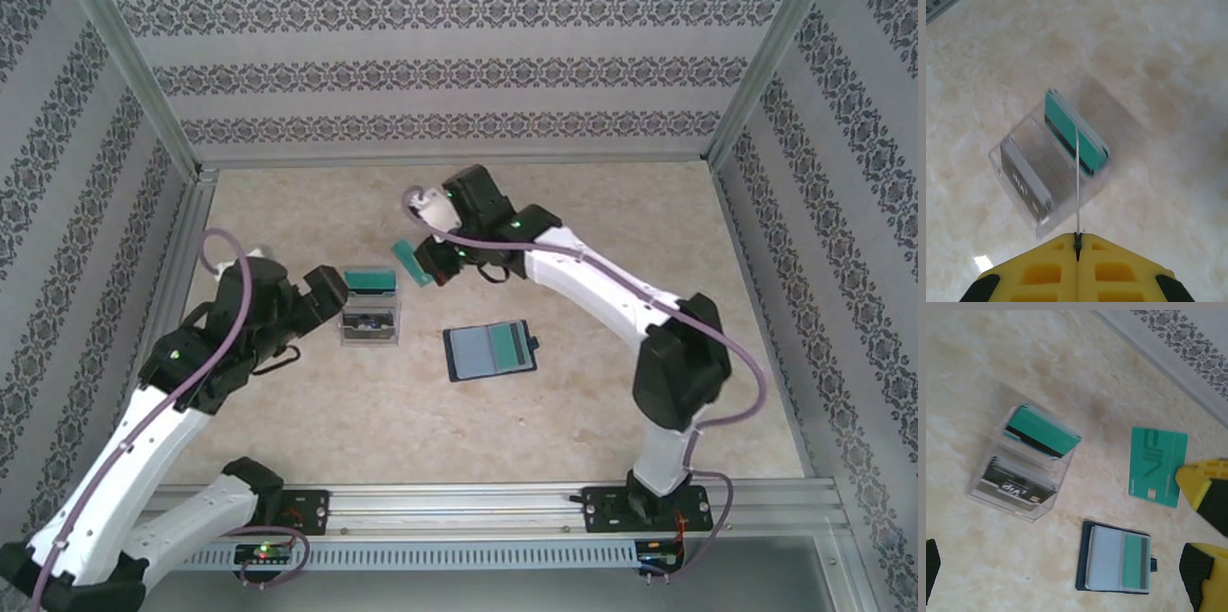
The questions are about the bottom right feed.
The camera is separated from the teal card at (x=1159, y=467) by 9.9 in.
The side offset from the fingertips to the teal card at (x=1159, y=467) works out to 4.0 in to the right.
